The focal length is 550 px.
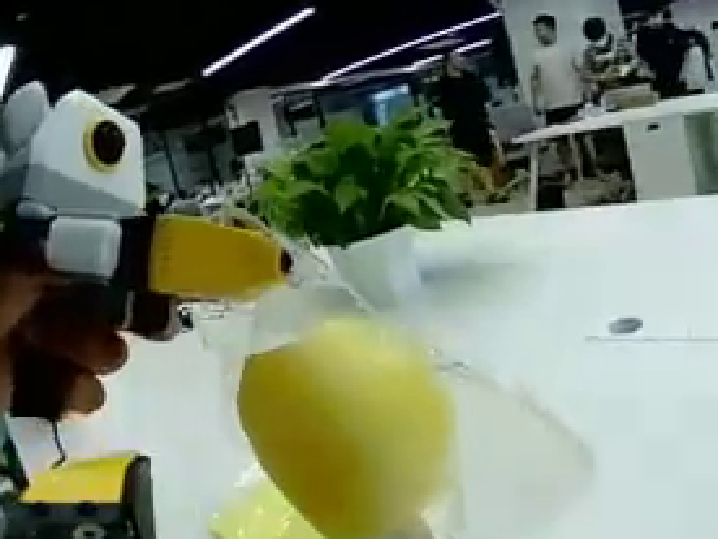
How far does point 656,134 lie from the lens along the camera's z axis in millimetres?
2655

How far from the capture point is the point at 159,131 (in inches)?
223.32

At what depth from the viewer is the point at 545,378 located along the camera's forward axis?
540mm

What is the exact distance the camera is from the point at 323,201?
858 mm

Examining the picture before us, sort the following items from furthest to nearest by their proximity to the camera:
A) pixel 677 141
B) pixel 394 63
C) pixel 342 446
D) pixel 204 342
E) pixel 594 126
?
pixel 394 63
pixel 594 126
pixel 677 141
pixel 204 342
pixel 342 446

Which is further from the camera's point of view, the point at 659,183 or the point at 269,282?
the point at 659,183

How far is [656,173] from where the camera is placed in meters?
2.735

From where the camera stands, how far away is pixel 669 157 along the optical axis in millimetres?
2656

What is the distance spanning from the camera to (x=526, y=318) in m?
0.694

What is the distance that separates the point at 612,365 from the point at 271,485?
13.85 inches

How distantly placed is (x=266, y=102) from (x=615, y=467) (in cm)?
573.5

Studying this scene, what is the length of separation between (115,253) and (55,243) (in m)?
0.028

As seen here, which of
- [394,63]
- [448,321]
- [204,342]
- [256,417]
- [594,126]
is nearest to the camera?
[256,417]

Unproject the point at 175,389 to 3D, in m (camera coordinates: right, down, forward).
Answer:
(-0.300, 0.193, 0.835)

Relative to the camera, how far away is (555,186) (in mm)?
3886

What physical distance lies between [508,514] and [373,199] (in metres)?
0.571

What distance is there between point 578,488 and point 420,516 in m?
0.277

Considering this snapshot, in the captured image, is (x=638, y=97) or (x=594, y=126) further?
(x=638, y=97)

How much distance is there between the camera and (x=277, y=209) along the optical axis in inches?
35.49

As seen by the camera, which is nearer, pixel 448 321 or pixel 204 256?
pixel 204 256

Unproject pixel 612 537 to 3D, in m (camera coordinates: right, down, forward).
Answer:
(0.158, 0.185, 0.306)

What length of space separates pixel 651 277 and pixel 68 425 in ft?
3.078

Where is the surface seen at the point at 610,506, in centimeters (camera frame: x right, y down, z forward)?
(16.9, 17.4, 33.5)
